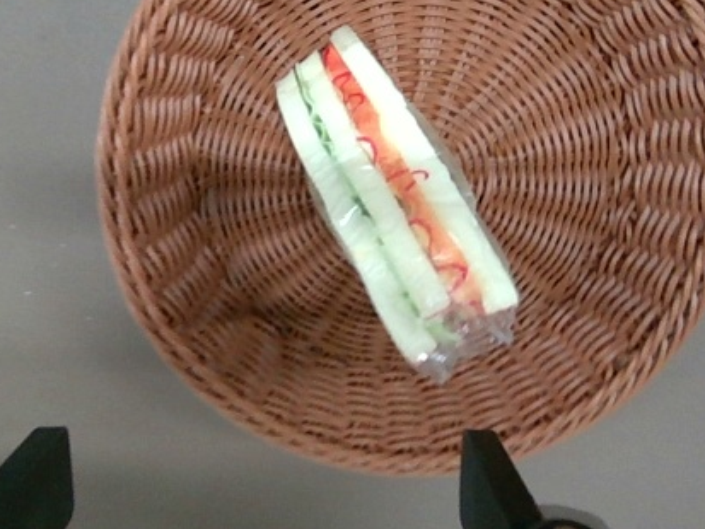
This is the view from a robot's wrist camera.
Which object, the sandwich located at <391, 202> or the basket located at <197, 116>, has more distance to the camera?
The basket
Determine the distance from the sandwich located at <391, 202> to the basket located at <197, 116>. In cm, please.
12.9cm
Determine the distance from point <362, 229> to point <364, 502>. In cm, please.
22.3cm
Does the gap between the lens and point <181, 412> exceed 30cm? (Y/N)
Y
Would you say point <253, 360> sits under 58cm away from the camera? (Y/N)
Y
